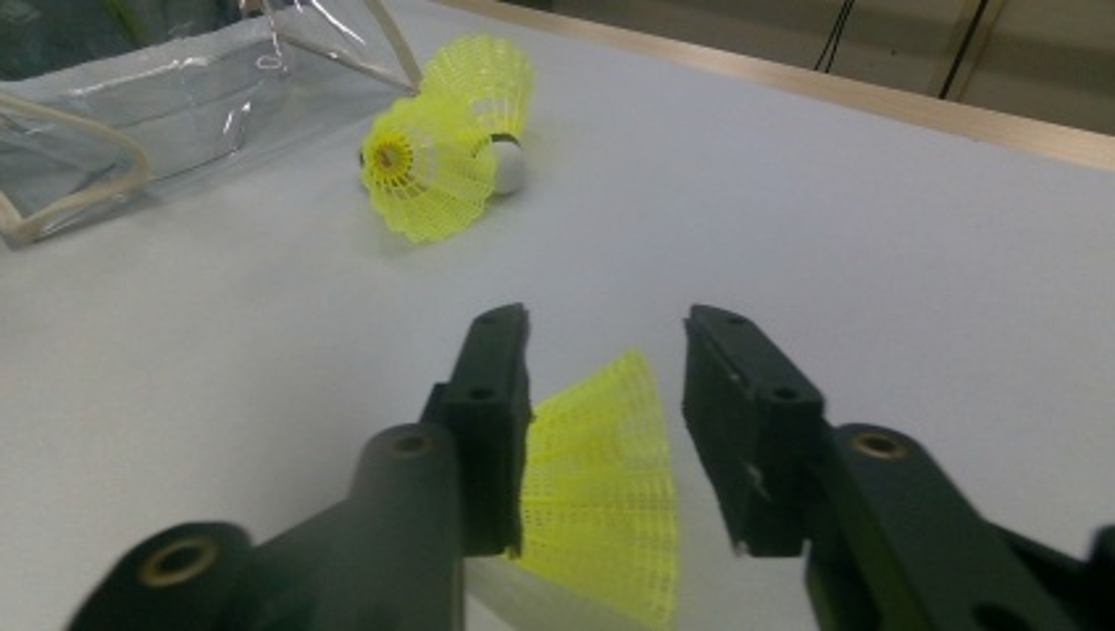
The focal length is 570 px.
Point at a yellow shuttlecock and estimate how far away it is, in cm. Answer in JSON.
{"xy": [427, 172], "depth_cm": 29.8}
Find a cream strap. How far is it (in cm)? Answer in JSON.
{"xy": [30, 227], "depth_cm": 27.4}
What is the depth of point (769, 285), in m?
0.24
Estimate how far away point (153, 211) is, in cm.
29.7
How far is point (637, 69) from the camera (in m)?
0.41
